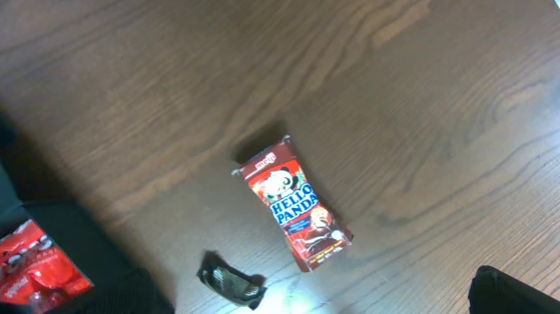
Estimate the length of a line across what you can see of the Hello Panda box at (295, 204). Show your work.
Real size ≈ 13.8 cm
Edges: (260, 153), (330, 255)
Size in the image = √((330 - 260)² + (255 - 153)²) = 124 px
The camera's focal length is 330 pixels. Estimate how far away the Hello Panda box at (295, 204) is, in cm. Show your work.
Depth = focal length · real size / size in the image = 330 · 13.8 / 124 = 36.7 cm
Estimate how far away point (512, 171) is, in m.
0.454
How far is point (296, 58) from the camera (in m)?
0.411
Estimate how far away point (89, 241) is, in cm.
32.7
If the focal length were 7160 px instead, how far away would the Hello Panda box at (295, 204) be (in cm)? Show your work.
Depth = focal length · real size / size in the image = 7160 · 13.8 / 124 = 796.8 cm
